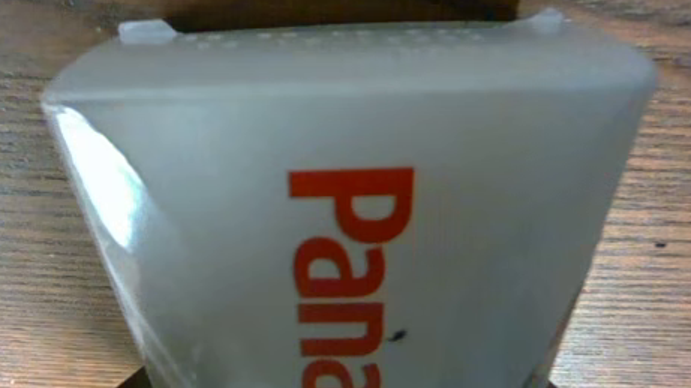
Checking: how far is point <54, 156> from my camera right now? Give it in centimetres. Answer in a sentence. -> Point <54, 156> lies at roughly 6.8 cm from the camera.
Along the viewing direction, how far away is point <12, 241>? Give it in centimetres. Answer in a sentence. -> The camera is separated from point <12, 241> by 7.6 cm.
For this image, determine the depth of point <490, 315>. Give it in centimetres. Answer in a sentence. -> Point <490, 315> has a depth from the camera of 5.7 cm.
